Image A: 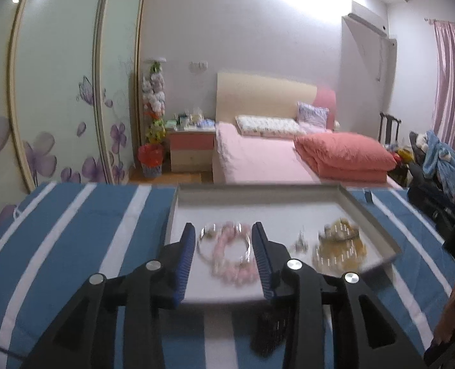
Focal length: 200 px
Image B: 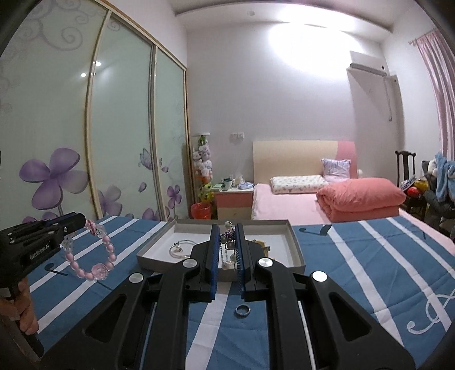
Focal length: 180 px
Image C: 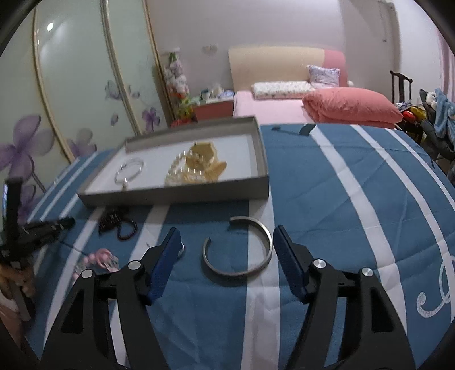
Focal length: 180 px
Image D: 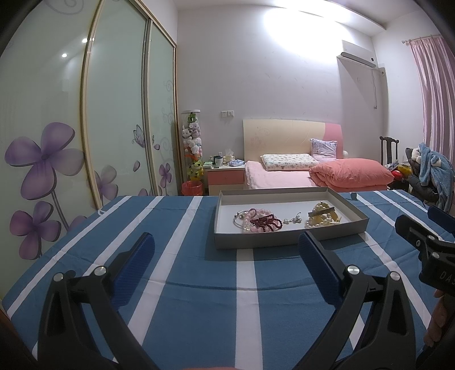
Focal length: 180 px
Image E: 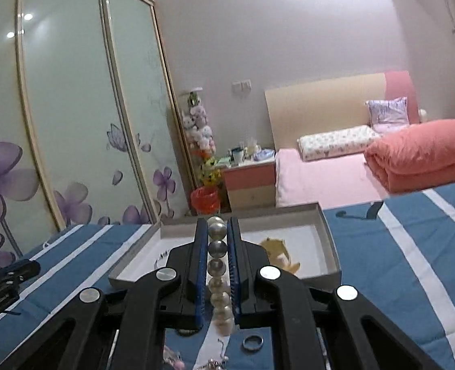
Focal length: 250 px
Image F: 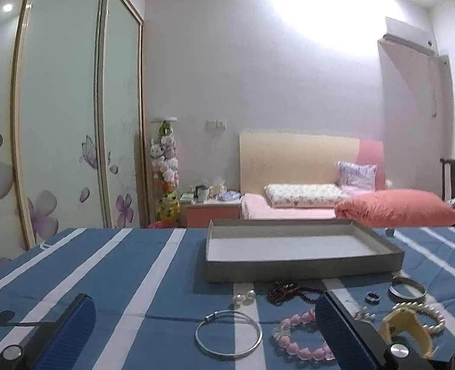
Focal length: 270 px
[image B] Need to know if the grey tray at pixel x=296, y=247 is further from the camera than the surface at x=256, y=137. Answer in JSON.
{"estimate": false}
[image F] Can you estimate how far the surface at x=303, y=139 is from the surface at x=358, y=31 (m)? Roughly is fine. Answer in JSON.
{"estimate_m": 1.5}
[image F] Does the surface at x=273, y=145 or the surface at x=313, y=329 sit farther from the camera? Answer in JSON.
{"estimate": "surface at x=273, y=145"}
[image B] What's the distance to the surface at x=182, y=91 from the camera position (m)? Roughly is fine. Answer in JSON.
{"estimate_m": 2.1}
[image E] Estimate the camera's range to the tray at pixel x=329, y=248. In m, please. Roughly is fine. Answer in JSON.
{"estimate_m": 0.3}
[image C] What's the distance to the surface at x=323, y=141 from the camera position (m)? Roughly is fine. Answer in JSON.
{"estimate_m": 0.3}
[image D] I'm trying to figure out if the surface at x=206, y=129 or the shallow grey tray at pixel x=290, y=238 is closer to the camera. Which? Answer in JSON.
{"estimate": "shallow grey tray at pixel x=290, y=238"}
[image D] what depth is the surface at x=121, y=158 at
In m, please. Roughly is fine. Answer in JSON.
{"estimate_m": 1.1}
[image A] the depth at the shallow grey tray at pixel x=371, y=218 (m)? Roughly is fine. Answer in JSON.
{"estimate_m": 0.3}
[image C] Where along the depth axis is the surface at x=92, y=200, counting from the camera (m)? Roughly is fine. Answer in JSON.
{"estimate_m": 0.2}
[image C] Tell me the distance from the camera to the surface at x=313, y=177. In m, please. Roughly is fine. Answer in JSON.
{"estimate_m": 0.2}
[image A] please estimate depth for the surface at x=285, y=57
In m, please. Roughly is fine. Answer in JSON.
{"estimate_m": 1.8}
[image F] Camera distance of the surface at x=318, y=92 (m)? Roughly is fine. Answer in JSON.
{"estimate_m": 2.3}
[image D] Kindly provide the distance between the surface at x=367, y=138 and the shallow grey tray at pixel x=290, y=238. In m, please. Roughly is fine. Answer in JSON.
{"estimate_m": 3.0}
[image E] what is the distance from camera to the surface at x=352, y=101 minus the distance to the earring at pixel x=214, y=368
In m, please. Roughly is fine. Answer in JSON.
{"estimate_m": 1.7}
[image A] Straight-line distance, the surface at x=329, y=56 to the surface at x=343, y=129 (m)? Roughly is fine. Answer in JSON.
{"estimate_m": 1.0}
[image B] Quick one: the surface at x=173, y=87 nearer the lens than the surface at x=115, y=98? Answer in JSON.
{"estimate": false}
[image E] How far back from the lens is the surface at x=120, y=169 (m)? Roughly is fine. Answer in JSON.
{"estimate_m": 1.5}
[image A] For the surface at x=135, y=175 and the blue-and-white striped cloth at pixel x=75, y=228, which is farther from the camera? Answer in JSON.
{"estimate": "surface at x=135, y=175"}
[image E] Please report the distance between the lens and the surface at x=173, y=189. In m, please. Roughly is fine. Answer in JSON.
{"estimate_m": 2.1}
